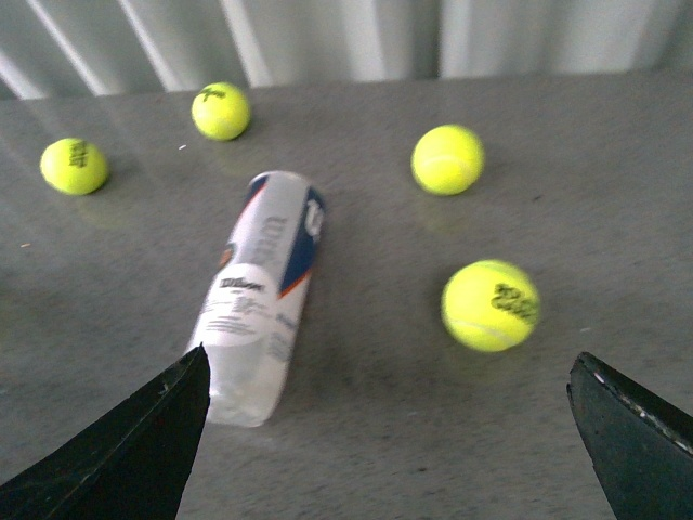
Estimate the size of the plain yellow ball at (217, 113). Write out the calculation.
True span: about 6.9 cm
Endpoints: (196, 124), (246, 99)
Apparent span = sqrt((246 - 196)^2 + (124 - 99)^2) = 56 px
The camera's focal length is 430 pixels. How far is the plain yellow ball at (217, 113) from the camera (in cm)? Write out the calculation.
Depth = focal length * true span / apparent span = 430 * 6.9 / 56 = 53.0 cm
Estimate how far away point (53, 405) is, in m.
0.373
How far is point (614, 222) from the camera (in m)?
0.393
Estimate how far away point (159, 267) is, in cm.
45.3
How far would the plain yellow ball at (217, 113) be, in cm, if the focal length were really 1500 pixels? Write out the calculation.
Depth = focal length * true span / apparent span = 1500 * 6.9 / 56 = 184.8 cm
